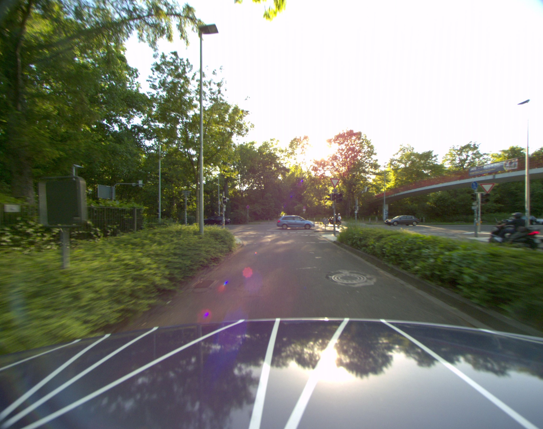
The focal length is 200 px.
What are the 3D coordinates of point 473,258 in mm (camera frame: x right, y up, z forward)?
(3929, -848, 3816)

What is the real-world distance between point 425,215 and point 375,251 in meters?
40.2

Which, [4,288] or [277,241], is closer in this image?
[4,288]

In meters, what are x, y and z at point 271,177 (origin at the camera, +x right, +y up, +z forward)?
(0.19, 10.46, 58.02)

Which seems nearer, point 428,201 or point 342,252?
point 342,252

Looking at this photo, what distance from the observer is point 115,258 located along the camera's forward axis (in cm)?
421

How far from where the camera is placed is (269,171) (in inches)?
1897

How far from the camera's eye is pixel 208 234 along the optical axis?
806 centimetres

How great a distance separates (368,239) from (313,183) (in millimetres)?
40735

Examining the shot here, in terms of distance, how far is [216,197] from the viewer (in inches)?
1774

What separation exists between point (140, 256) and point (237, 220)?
30.4 meters

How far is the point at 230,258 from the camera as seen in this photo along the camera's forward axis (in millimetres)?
8360

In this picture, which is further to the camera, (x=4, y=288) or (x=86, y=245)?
(x=86, y=245)

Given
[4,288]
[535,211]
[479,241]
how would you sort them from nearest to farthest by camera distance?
[4,288] < [479,241] < [535,211]

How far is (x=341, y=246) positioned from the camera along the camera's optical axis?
31.8 ft

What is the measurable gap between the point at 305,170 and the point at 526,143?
2365 inches

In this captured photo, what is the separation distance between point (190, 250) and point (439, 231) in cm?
2440

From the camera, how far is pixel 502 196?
144ft

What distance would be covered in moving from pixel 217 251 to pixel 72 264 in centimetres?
351

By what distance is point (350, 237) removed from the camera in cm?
896

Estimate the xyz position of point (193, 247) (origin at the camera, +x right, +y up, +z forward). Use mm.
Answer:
(-2295, -982, 6079)

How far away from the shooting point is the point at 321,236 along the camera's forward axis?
1570cm

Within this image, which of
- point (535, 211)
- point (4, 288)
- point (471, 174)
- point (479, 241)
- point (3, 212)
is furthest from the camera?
point (535, 211)
